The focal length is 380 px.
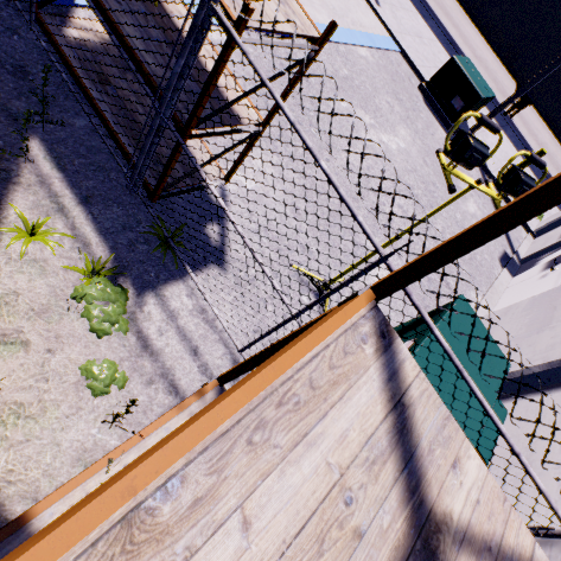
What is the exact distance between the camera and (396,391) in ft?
5.80

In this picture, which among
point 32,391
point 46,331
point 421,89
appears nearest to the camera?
point 32,391

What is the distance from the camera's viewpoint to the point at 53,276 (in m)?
3.38

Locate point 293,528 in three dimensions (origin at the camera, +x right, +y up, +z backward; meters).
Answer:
(0.05, -0.82, -1.26)

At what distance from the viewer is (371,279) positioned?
5.62 m

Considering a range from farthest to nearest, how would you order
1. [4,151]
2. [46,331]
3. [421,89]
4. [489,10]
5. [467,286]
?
[489,10], [421,89], [467,286], [4,151], [46,331]

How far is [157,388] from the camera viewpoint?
342cm

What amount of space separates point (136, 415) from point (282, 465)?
2299mm

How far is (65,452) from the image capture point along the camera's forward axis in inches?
115

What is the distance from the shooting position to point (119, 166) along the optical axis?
4170 millimetres

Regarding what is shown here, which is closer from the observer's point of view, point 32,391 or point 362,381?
point 362,381

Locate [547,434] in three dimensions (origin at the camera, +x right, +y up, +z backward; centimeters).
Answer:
(225, -130, -304)

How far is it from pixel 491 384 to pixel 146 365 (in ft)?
10.3

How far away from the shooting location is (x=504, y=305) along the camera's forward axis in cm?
689

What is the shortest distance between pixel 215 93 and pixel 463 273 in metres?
5.68

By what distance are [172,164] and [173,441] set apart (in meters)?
3.06

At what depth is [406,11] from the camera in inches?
489

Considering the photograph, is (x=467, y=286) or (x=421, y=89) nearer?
(x=467, y=286)

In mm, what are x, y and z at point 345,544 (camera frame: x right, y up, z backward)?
(233, -927, -1329)

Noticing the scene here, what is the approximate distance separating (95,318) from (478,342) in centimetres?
352

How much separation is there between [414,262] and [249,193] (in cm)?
361

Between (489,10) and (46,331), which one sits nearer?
(46,331)

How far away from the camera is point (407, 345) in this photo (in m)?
3.38
